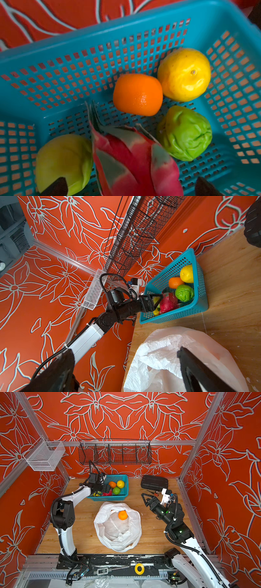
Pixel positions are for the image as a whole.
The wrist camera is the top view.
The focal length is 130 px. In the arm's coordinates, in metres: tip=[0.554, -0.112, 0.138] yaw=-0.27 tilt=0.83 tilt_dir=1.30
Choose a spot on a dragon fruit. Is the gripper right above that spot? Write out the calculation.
Dragon fruit: at (134, 172)
Going straight down, the gripper lands at: (128, 179)
Offset right in the image ≈ 0.005 m
Offset up in the image ≈ 0.005 m
Image right, in the arm's axes = (cos(yaw), sin(yaw)) = (cos(-0.27), sin(-0.27)) = (0.964, -0.267)
Image up, in the arm's axes = (-sin(yaw), cos(yaw)) = (0.267, 0.964)
Move = offset right × image right + offset up × image up = 0.005 × (0.964, -0.267) + 0.005 × (0.267, 0.964) = (0.006, 0.003) m
New position = tip + move = (0.554, -0.112) + (0.006, 0.003) = (0.560, -0.109) m
Distance to move = √(0.006² + 0.003²) = 0.007 m
Lined up (within 0.02 m)? 0.007 < 0.02, so yes
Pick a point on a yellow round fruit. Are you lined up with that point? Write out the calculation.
Yellow round fruit: at (184, 74)
Going straight down, the gripper lands at: (128, 179)
Offset right in the image ≈ 0.074 m
Offset up in the image ≈ 0.118 m
Image right, in the arm's axes = (cos(yaw), sin(yaw)) = (cos(-0.27), sin(-0.27)) = (0.964, -0.267)
Image up, in the arm's axes = (-sin(yaw), cos(yaw)) = (0.267, 0.964)
Move = offset right × image right + offset up × image up = 0.074 × (0.964, -0.267) + 0.118 × (0.267, 0.964) = (0.103, 0.094) m
New position = tip + move = (0.554, -0.112) + (0.103, 0.094) = (0.657, -0.018) m
Distance to move = √(0.103² + 0.094²) = 0.139 m
Lined up (within 0.02 m)? 0.139 ≥ 0.02, so no
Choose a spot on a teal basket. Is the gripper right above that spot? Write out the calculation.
Teal basket: at (82, 39)
Going straight down, the gripper lands at: (128, 179)
Offset right in the image ≈ -0.054 m
Offset up in the image ≈ 0.140 m
Image right, in the arm's axes = (cos(yaw), sin(yaw)) = (cos(-0.27), sin(-0.27)) = (0.964, -0.267)
Image up, in the arm's axes = (-sin(yaw), cos(yaw)) = (0.267, 0.964)
Move = offset right × image right + offset up × image up = -0.054 × (0.964, -0.267) + 0.140 × (0.267, 0.964) = (-0.015, 0.149) m
New position = tip + move = (0.554, -0.112) + (-0.015, 0.149) = (0.539, 0.037) m
Distance to move = √((-0.015)² + 0.149²) = 0.150 m
Lined up (within 0.02 m)? 0.150 ≥ 0.02, so no
